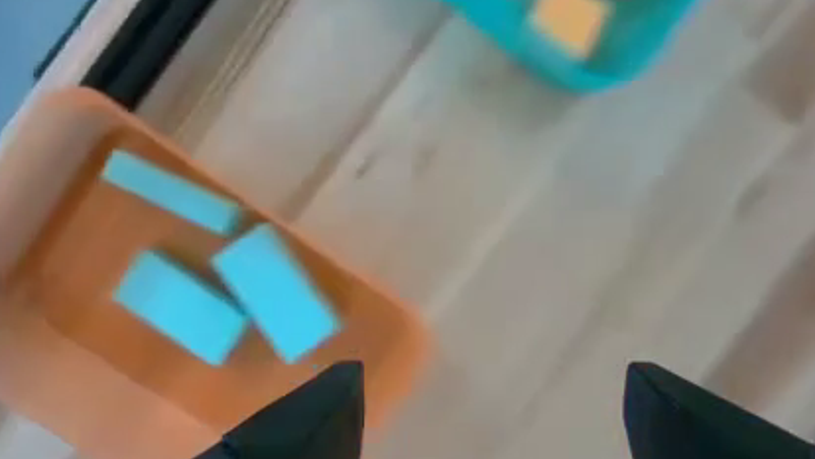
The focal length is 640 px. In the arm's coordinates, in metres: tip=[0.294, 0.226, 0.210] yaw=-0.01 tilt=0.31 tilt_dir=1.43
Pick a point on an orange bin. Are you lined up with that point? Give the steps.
Orange bin: at (0, 247)
Spot straight below the gripper: (450, 304)
Error right in the image ≈ -0.204 m
Error up in the image ≈ 0.029 m
Image right, in the arm's axes = (cos(yaw), sin(yaw)) = (cos(-0.01), sin(-0.01)) = (1.000, -0.010)
Image up, in the arm's axes = (-sin(yaw), cos(yaw)) = (0.010, 1.000)
Move = error right * image right + error up * image up = -0.204 * (1.000, -0.010) + 0.029 * (0.010, 1.000) = (-0.204, 0.031) m
Goal = tip + move = (0.294, 0.226) + (-0.204, 0.031) = (0.090, 0.257) m
Length of the move = sqrt((-0.204)^2 + 0.031^2) = 0.206 m
Lined up (within 0.02 m)? 0.206 >= 0.02, so no
